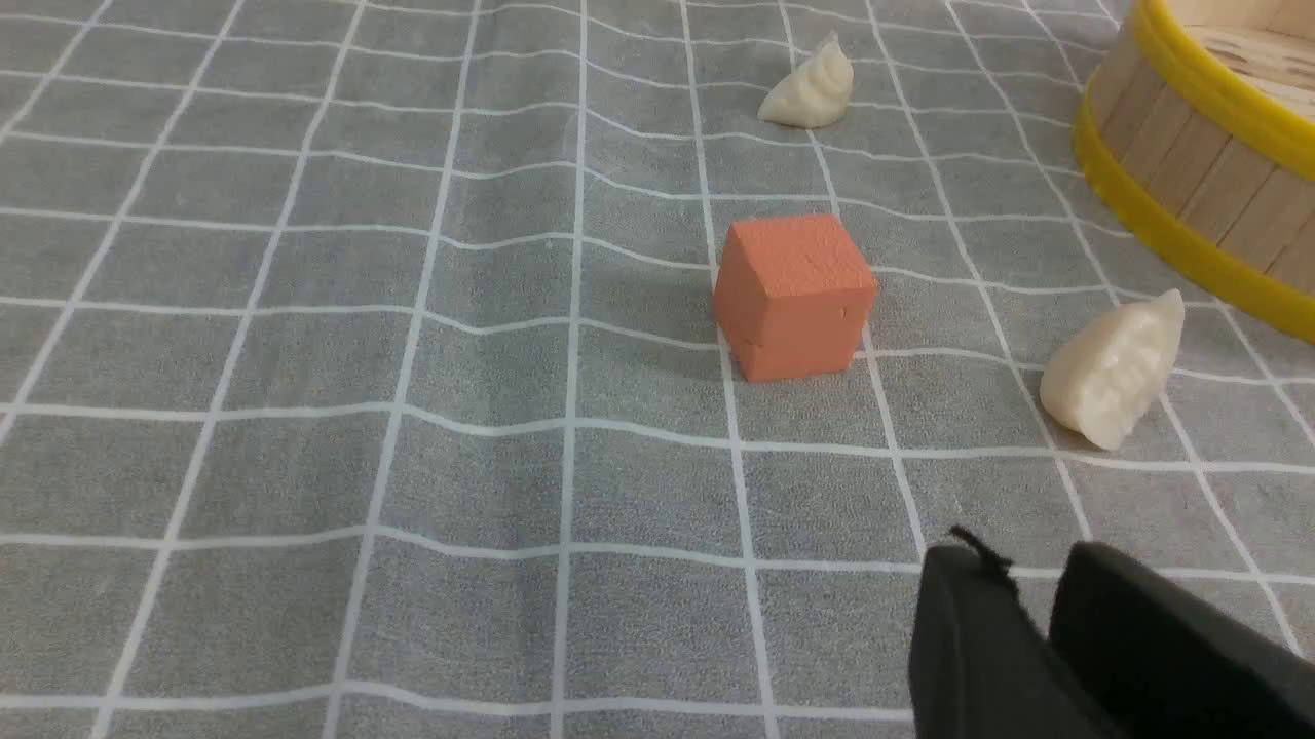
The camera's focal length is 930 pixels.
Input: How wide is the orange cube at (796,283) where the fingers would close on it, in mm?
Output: I'd put it at 53mm.
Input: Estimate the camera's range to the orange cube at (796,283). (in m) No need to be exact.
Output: Around 0.27m.
